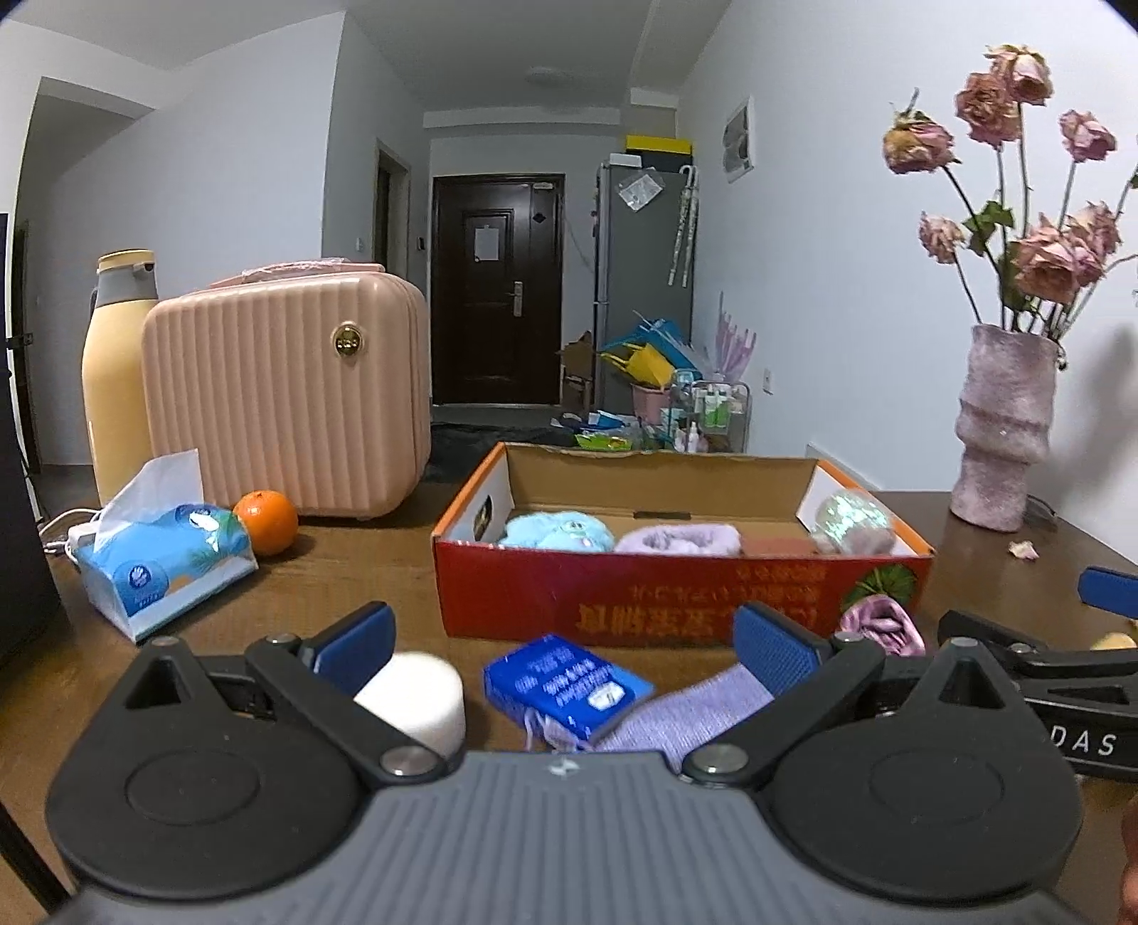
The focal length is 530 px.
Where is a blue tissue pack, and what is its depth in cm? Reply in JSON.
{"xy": [551, 685], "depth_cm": 25.0}
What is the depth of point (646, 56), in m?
2.470
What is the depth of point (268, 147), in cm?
209.2
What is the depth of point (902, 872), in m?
0.034
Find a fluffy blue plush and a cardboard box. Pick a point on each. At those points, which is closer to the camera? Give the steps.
Fluffy blue plush: pixel (570, 531), depth ~ 40.1 cm
Cardboard box: pixel (606, 598), depth ~ 30.8 cm
Depths: 30.8 < 40.1
Answer: cardboard box
